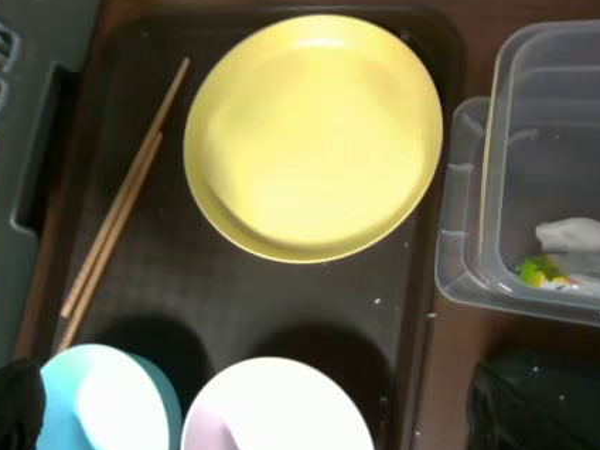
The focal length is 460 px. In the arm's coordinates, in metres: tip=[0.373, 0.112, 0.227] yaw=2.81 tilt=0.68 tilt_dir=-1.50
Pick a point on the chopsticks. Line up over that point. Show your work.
Chopsticks: pixel (125, 207)
Where the gripper would land: (352, 348)
Offset right in the image ≈ -0.180 m
Offset up in the image ≈ 0.109 m
Image right, in the arm's axes = (cos(yaw), sin(yaw)) = (cos(2.81), sin(2.81)) = (-0.946, 0.326)
Image up, in the arm's axes = (-sin(yaw), cos(yaw)) = (-0.326, -0.946)
Move = offset right · image right + offset up · image up = -0.180 · (-0.946, 0.326) + 0.109 · (-0.326, -0.946) = (0.135, -0.162) m
New position = tip + move = (0.373, 0.112) + (0.135, -0.162) = (0.508, -0.050) m
Length of the move = √(0.135² + (-0.162)²) = 0.211 m
Lined up before moving (within 0.02 m)? 0.211 ≥ 0.02, so no
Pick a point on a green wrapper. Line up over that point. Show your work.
Green wrapper: pixel (544, 270)
Where the gripper would land: (352, 348)
Offset right in the image ≈ 0.108 m
Offset up in the image ≈ 0.046 m
Image right, in the arm's axes = (cos(yaw), sin(yaw)) = (cos(2.81), sin(2.81)) = (-0.946, 0.326)
Image up, in the arm's axes = (-sin(yaw), cos(yaw)) = (-0.326, -0.946)
Move = offset right · image right + offset up · image up = 0.108 · (-0.946, 0.326) + 0.046 · (-0.326, -0.946) = (-0.117, -0.008) m
New position = tip + move = (0.373, 0.112) + (-0.117, -0.008) = (0.256, 0.104) m
Length of the move = √((-0.117)² + (-0.008)²) = 0.117 m
Lined up before moving (within 0.02 m)? 0.117 ≥ 0.02, so no
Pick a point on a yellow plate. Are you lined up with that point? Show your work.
Yellow plate: pixel (312, 135)
Where the gripper would land: (352, 348)
Offset right in the image ≈ -0.025 m
Offset up in the image ≈ 0.155 m
Image right, in the arm's axes = (cos(yaw), sin(yaw)) = (cos(2.81), sin(2.81)) = (-0.946, 0.326)
Image up, in the arm's axes = (-sin(yaw), cos(yaw)) = (-0.326, -0.946)
Move = offset right · image right + offset up · image up = -0.025 · (-0.946, 0.326) + 0.155 · (-0.326, -0.946) = (-0.027, -0.155) m
New position = tip + move = (0.373, 0.112) + (-0.027, -0.155) = (0.346, -0.043) m
Length of the move = √((-0.027)² + (-0.155)²) = 0.157 m
Lined up (within 0.02 m)? 0.157 ≥ 0.02, so no
